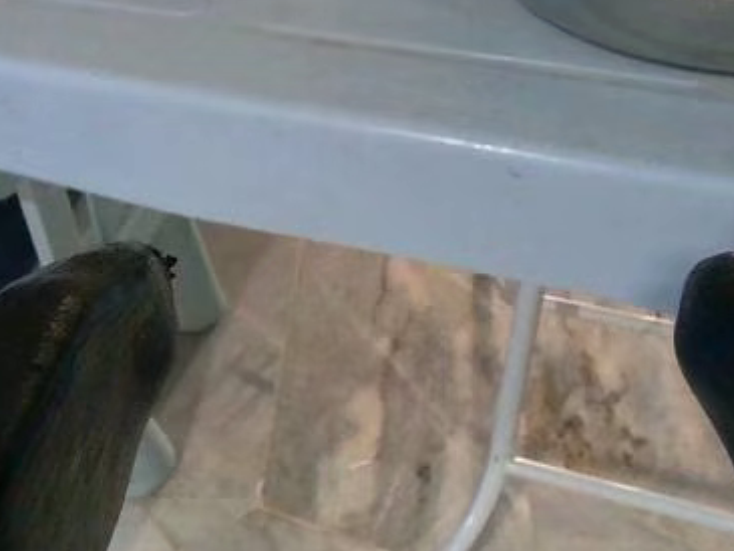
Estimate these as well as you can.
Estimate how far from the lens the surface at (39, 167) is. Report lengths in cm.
23.2 centimetres.
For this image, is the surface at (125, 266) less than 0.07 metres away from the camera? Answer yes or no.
no
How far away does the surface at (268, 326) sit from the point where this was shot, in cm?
Somewhere near 112.1 centimetres.
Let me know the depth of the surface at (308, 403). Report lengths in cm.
Approximately 103.4 centimetres.
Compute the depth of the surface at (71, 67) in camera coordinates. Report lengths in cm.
Somewhere near 21.1 centimetres.
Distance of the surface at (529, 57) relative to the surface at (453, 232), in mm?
My estimate is 49 millimetres.
